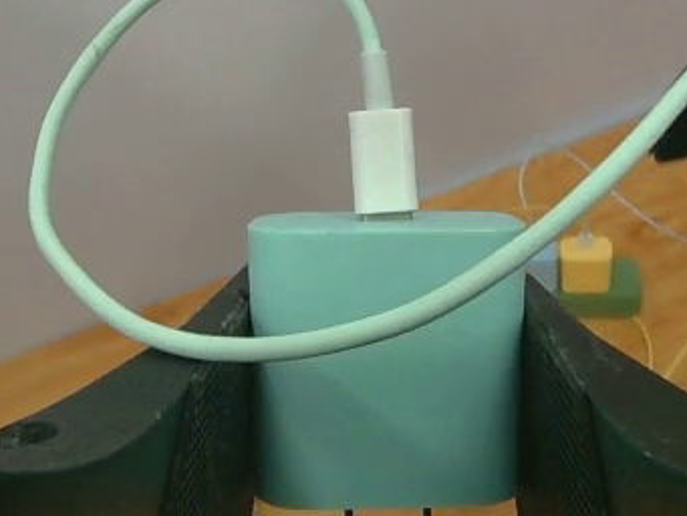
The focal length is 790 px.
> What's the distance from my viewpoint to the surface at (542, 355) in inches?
4.3 inches
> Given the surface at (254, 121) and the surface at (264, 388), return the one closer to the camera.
the surface at (264, 388)
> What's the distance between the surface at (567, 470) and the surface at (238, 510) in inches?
1.9 inches
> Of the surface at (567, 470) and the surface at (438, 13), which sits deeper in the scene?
the surface at (438, 13)
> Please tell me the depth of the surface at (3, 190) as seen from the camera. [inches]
26.6 inches
